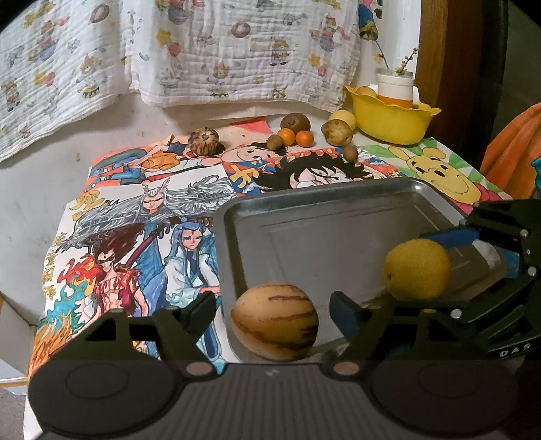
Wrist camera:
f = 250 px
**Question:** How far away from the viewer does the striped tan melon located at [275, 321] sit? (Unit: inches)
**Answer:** Its depth is about 4.5 inches.

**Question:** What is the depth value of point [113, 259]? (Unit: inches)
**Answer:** About 8.4 inches.

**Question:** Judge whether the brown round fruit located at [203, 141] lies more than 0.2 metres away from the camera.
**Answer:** yes

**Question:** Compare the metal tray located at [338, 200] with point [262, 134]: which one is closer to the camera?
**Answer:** The metal tray located at [338, 200] is nearer the lens.

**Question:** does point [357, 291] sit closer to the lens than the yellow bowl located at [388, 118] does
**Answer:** yes

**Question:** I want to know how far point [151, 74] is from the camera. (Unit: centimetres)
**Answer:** Estimated at 30.2 centimetres.

